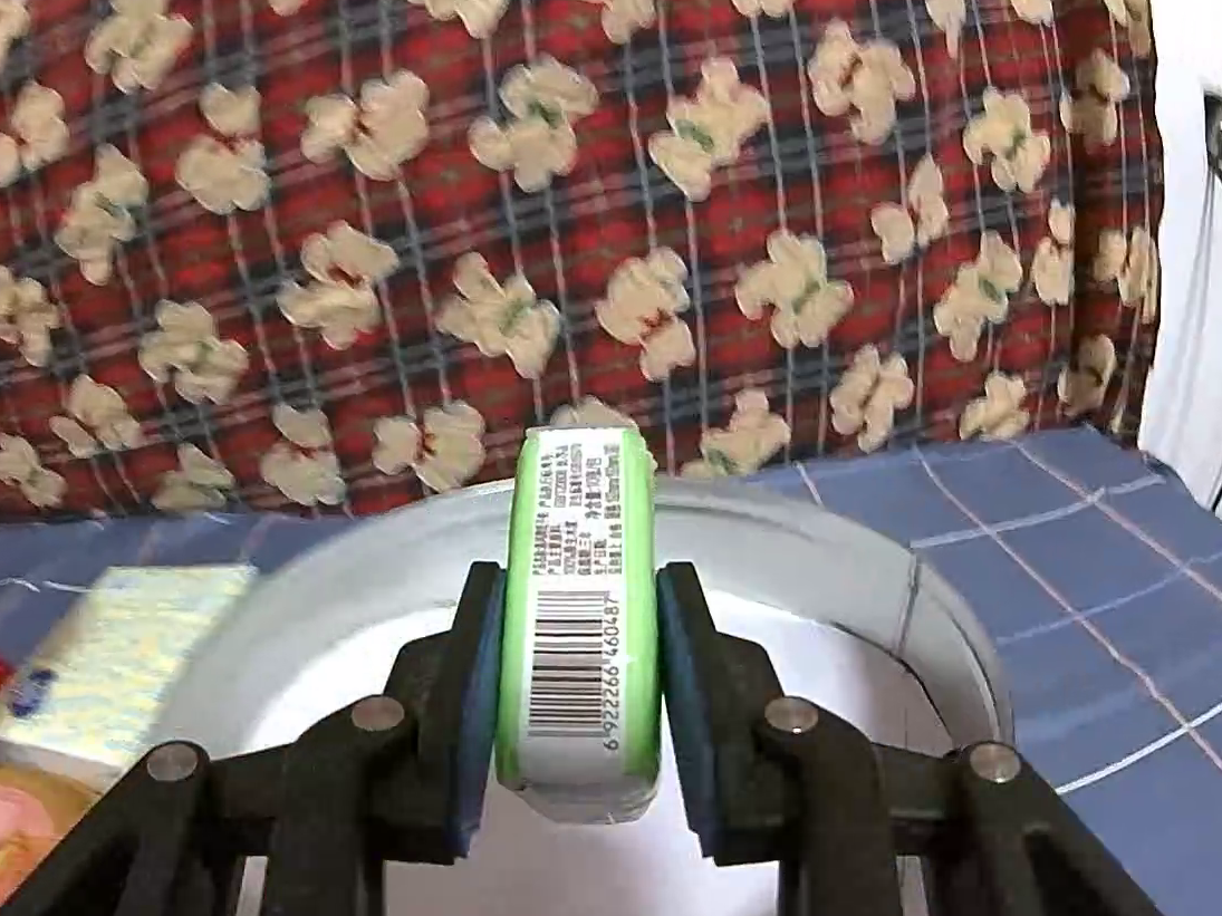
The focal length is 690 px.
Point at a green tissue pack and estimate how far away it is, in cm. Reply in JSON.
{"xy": [583, 620], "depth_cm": 10.3}
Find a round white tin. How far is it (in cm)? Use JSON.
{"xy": [949, 609], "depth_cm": 20.8}
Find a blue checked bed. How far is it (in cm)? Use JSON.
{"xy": [1127, 565], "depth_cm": 28.3}
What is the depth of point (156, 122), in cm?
32.9
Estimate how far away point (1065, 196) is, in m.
0.401
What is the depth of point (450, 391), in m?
0.427
